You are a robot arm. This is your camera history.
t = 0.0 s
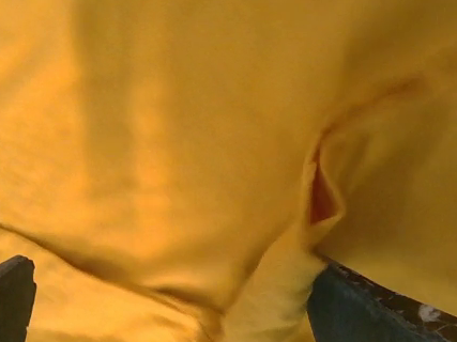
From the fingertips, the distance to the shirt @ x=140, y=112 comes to 2 inches.
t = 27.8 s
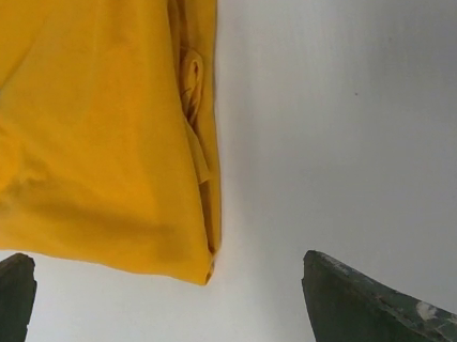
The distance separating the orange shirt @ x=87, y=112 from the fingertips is 6 inches.
